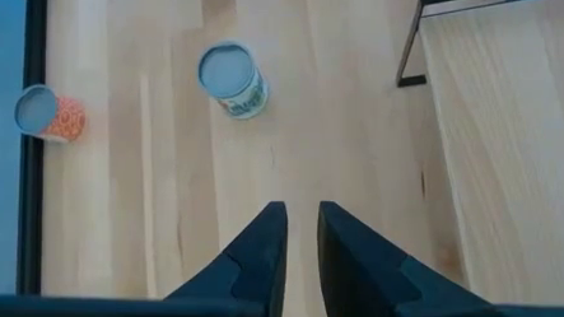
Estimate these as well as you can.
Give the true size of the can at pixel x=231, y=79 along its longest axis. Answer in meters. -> 0.096 meters
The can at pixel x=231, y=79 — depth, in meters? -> 0.446 meters
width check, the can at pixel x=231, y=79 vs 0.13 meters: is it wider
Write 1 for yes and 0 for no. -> 0
